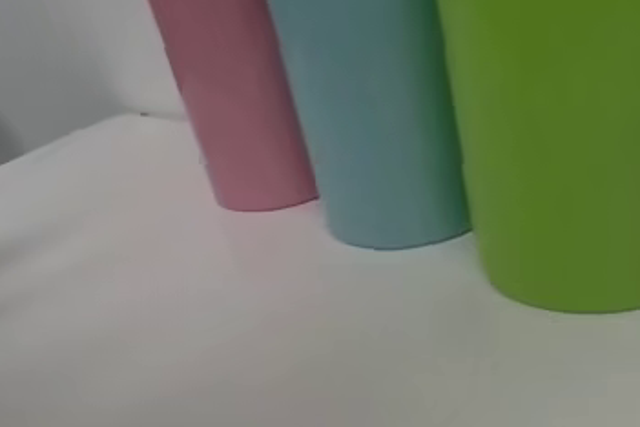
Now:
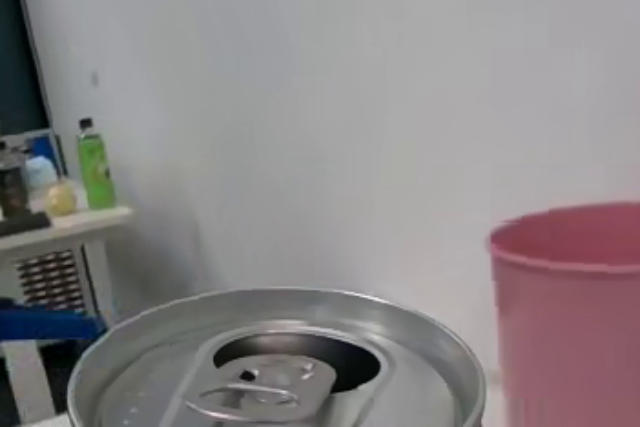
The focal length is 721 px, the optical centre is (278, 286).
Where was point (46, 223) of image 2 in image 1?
out of view
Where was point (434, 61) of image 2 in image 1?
out of view
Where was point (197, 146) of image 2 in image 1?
out of view
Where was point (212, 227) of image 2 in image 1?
out of view
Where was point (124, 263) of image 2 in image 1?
out of view
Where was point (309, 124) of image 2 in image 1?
out of view
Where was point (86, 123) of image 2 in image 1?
out of view
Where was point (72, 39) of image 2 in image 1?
out of view
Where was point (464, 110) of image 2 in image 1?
out of view
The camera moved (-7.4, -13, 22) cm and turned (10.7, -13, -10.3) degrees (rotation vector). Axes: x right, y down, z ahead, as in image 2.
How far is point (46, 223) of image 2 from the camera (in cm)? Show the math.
Match in image 1: out of view, so can't triangulate
Depth ≈ 151.4 cm
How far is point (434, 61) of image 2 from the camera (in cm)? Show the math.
Match in image 1: out of view, so can't triangulate
Depth ≈ 72.1 cm
